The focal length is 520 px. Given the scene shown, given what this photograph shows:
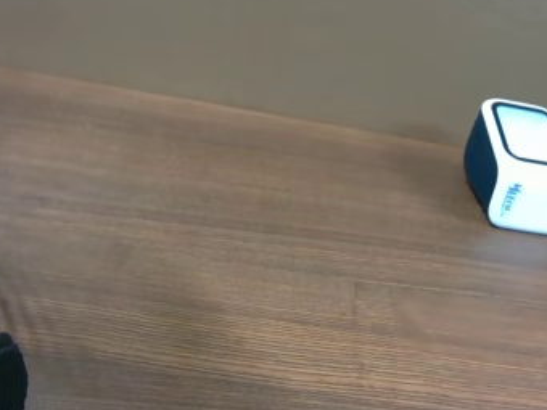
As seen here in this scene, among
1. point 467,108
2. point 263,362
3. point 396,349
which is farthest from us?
point 467,108

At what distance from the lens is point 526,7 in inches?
21.27

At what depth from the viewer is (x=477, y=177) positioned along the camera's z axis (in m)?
0.521

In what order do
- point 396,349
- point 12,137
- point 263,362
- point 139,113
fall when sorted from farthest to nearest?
point 139,113
point 12,137
point 396,349
point 263,362

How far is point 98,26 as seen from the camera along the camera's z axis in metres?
0.578

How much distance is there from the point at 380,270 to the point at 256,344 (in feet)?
0.422

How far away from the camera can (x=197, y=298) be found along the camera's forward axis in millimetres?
353

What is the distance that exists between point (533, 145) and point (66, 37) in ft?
1.675

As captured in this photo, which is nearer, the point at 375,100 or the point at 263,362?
the point at 263,362

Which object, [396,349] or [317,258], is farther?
[317,258]

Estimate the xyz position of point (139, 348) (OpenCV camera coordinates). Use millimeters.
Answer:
(-78, 83, 313)

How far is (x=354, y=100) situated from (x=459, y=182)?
155 mm

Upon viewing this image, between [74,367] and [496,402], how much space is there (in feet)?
0.815

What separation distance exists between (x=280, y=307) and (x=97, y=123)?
296mm

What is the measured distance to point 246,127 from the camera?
0.582 meters

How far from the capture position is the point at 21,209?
40.0 centimetres

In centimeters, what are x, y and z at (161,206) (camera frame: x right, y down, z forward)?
(-9.1, 0.1, 43.2)

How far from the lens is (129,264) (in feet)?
1.213

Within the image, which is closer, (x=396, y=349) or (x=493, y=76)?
(x=396, y=349)

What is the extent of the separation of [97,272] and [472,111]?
0.464 metres

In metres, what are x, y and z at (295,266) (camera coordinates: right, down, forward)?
(0.017, 0.046, 0.396)

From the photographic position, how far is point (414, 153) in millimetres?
597

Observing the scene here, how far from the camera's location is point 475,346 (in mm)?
356
